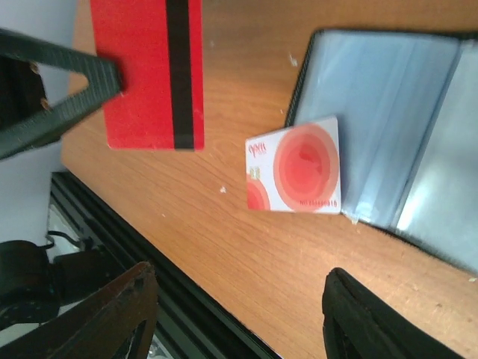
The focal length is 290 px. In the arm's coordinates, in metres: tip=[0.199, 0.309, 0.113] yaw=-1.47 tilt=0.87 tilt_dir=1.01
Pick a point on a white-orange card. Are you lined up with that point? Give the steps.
White-orange card: pixel (293, 164)
Going straight down, the gripper lands at: (364, 233)
Gap right in the image ≈ -0.040 m
Gap up in the image ≈ 0.042 m
Image right, in the arm's axes = (cos(yaw), sin(yaw)) = (cos(-1.47), sin(-1.47)) = (0.101, -0.995)
Image up, in the arm's axes = (-sin(yaw), cos(yaw)) = (0.995, 0.101)
Move = gap right × image right + gap up × image up = -0.040 × (0.101, -0.995) + 0.042 × (0.995, 0.101) = (0.038, 0.044) m
New position = tip + move = (0.199, 0.309) + (0.038, 0.044) = (0.237, 0.353) m
Distance to move = √(0.038² + 0.044²) = 0.058 m
Lined up (within 0.02 m)? 0.058 ≥ 0.02, so no
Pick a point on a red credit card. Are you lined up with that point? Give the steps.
Red credit card: pixel (151, 37)
Going straight down, the gripper lands at: (364, 233)
Gap right in the image ≈ -0.060 m
Gap up in the image ≈ 0.101 m
Image right, in the arm's axes = (cos(yaw), sin(yaw)) = (cos(-1.47), sin(-1.47)) = (0.101, -0.995)
Image up, in the arm's axes = (-sin(yaw), cos(yaw)) = (0.995, 0.101)
Move = gap right × image right + gap up × image up = -0.060 × (0.101, -0.995) + 0.101 × (0.995, 0.101) = (0.094, 0.070) m
New position = tip + move = (0.199, 0.309) + (0.094, 0.070) = (0.293, 0.379) m
Distance to move = √(0.094² + 0.070²) = 0.117 m
Lined up (within 0.02 m)? 0.117 ≥ 0.02, so no
